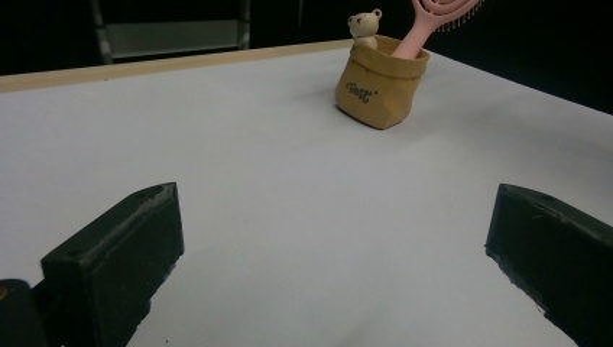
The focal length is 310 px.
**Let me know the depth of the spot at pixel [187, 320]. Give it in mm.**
Roughly 150mm from the viewpoint.

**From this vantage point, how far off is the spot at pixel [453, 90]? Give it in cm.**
About 49.5cm.

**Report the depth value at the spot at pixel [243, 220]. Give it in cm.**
Roughly 20.7cm.

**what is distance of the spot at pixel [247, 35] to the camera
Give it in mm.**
Roughly 1891mm.

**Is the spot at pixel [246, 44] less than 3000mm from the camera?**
Yep

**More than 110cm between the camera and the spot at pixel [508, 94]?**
Nope

